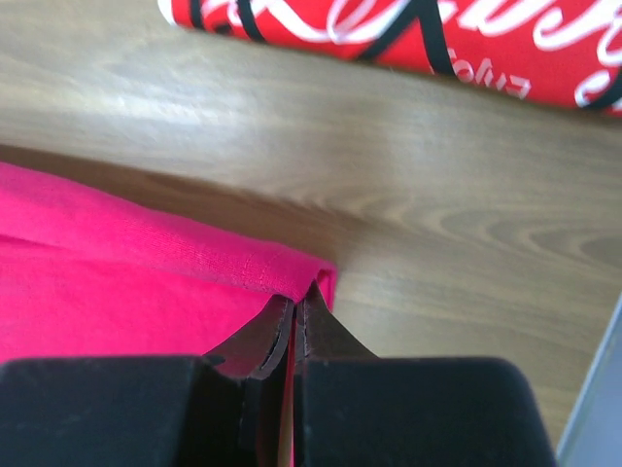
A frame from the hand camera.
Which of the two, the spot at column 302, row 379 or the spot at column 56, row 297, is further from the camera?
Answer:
the spot at column 56, row 297
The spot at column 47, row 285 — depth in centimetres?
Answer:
25.1 centimetres
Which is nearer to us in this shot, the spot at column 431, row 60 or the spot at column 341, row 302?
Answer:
the spot at column 431, row 60
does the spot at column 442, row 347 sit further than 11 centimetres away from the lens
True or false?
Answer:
true
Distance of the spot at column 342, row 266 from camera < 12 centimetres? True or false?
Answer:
false
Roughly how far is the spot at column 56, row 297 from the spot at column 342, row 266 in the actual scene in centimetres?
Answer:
19.0 centimetres
